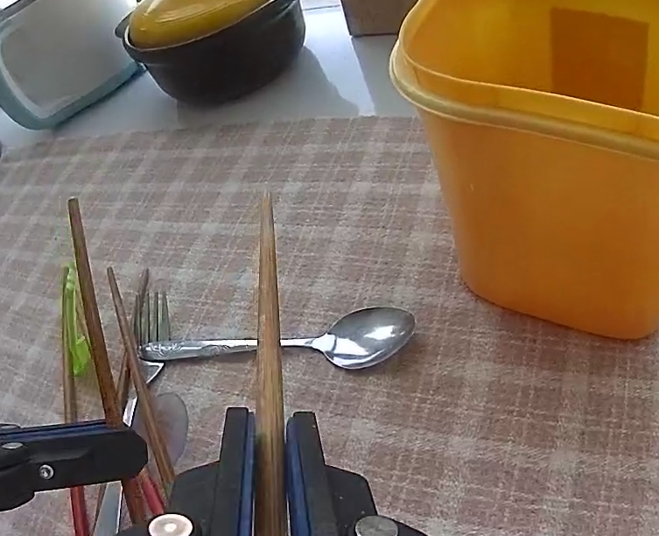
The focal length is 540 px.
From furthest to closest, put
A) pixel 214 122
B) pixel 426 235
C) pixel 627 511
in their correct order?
1. pixel 214 122
2. pixel 426 235
3. pixel 627 511

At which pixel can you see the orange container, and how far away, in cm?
(590, 165), 15.6 cm

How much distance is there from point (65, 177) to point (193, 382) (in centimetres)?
28.2

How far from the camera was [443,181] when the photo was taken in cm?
22.3

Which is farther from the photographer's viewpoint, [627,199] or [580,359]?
[580,359]

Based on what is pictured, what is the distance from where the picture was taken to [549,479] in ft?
0.69

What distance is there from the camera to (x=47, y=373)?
0.32 m

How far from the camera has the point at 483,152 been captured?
0.18 meters

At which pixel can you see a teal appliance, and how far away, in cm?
(56, 51), 46.7 cm

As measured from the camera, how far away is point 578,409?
0.23 metres

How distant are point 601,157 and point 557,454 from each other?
13.5cm

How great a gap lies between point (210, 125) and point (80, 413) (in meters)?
0.26

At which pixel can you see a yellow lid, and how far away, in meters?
(207,3), 0.390 meters

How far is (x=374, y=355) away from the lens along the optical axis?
25.8 centimetres

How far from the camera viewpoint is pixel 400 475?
0.23 metres

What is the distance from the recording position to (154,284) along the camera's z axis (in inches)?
13.46

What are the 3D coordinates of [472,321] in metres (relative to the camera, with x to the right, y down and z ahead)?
(0.074, 0.027, 0.269)

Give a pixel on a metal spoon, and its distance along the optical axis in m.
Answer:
(327,344), 0.275 m

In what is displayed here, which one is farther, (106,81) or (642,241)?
(106,81)

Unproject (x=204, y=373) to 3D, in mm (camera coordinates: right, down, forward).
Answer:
(-69, 59, 290)

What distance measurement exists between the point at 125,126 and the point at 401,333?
0.36 m
